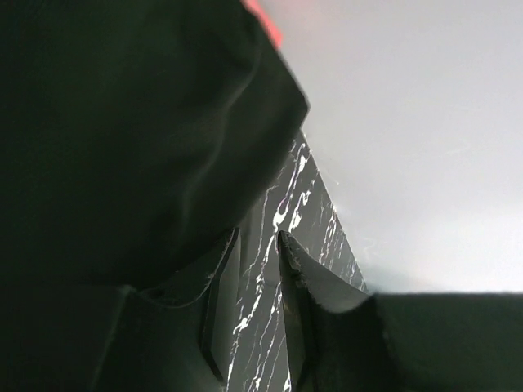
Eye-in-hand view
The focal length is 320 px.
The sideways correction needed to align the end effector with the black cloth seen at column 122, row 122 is 1.8 in to the left.
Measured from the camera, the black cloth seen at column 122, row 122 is 4.3 in away.
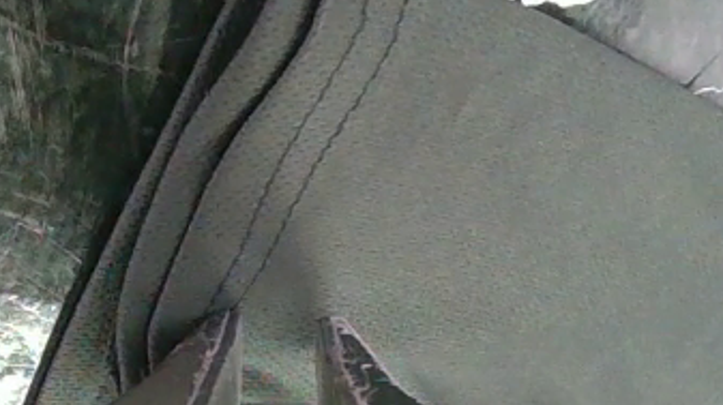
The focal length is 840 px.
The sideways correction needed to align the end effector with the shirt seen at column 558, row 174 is 2.2 in to the right.
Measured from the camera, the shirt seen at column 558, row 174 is 6.3 in away.
